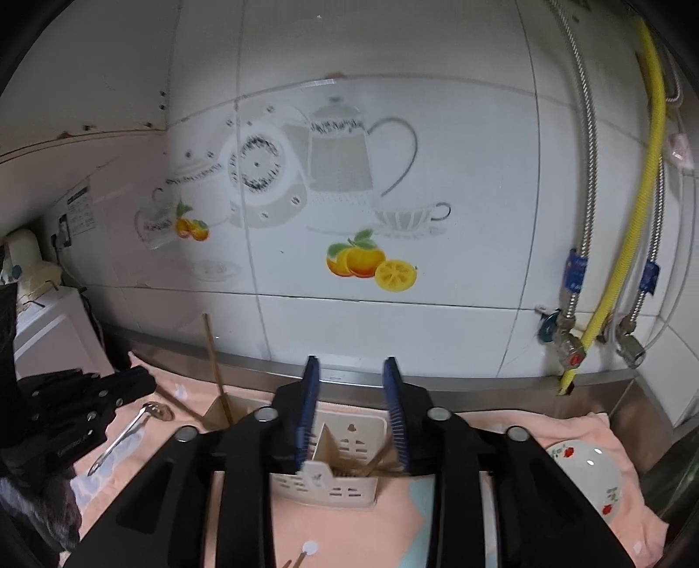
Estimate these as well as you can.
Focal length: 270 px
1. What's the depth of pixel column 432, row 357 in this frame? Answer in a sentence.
The image puts pixel column 432, row 357 at a depth of 32.9 centimeters.
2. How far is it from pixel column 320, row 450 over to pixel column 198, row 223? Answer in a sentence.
A straight line from pixel column 320, row 450 to pixel column 198, row 223 would be 31.8 centimeters long.
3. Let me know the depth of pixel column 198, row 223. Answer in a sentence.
From where the picture was taken, pixel column 198, row 223 is about 30.8 centimeters away.
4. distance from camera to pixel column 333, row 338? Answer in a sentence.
The depth at pixel column 333, row 338 is 34.5 centimeters.
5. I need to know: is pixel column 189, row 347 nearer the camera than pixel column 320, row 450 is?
nope
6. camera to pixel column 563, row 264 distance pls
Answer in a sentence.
Measured from the camera, pixel column 563, row 264 is 23.9 centimeters away.
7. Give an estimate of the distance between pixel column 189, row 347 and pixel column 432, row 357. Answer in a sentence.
distance from pixel column 189, row 347 to pixel column 432, row 357 is roughly 39.7 centimeters
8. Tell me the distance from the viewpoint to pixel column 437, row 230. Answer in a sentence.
From the viewpoint of this photo, pixel column 437, row 230 is 26.0 centimeters away.
